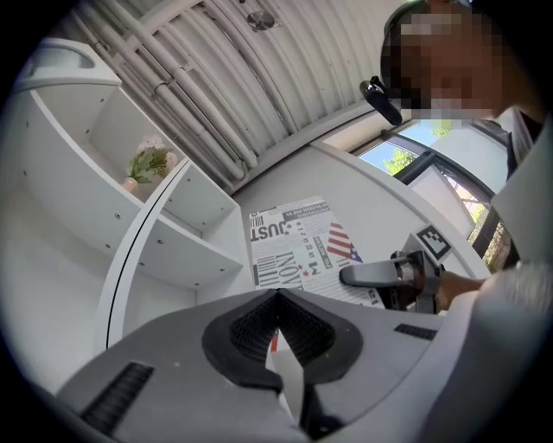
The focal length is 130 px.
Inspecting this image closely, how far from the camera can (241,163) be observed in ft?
3.541

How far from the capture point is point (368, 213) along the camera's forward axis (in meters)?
0.632

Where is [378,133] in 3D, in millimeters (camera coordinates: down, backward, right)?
(-1194, -1322, 1394)

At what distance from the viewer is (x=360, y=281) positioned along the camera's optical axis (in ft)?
0.490

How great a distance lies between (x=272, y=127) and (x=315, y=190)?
0.935m

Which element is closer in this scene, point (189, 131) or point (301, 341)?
point (301, 341)

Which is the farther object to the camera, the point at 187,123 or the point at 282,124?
the point at 282,124

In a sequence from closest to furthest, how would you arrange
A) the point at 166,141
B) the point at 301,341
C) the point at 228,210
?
the point at 301,341 < the point at 166,141 < the point at 228,210

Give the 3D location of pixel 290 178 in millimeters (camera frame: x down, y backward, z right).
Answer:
(-386, -1164, 124)

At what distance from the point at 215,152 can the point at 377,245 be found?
119.1cm

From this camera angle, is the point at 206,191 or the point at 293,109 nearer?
the point at 206,191

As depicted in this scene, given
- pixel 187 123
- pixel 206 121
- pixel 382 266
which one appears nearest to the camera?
pixel 382 266

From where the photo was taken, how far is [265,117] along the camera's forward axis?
1163mm

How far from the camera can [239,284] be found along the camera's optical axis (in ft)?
1.102

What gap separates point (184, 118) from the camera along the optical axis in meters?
0.650

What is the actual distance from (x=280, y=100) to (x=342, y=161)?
917mm

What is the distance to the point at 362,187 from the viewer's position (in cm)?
74.4

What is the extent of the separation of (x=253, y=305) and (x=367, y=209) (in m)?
0.782

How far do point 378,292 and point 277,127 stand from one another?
1620 mm

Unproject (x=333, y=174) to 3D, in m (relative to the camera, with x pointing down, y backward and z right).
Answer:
(-0.361, -0.941, 0.435)

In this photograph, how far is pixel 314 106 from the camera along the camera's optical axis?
1217mm

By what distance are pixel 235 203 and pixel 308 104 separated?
1.524 m

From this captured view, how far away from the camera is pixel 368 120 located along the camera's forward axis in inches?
46.48
